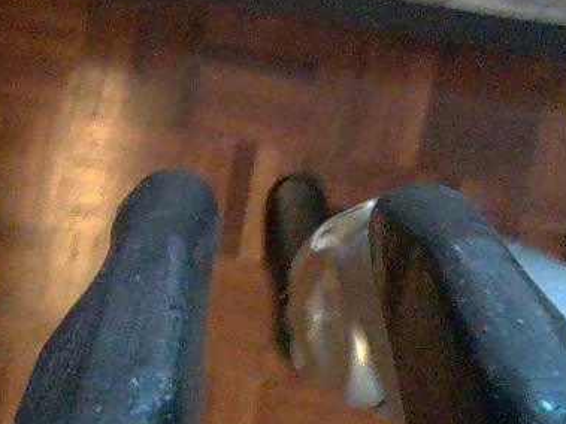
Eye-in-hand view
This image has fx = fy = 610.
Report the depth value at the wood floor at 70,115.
about 622 mm
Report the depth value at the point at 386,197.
about 99 mm
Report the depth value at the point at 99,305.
about 65 mm
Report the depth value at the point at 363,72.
about 643 mm
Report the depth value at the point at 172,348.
about 61 mm
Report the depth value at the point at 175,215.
about 82 mm
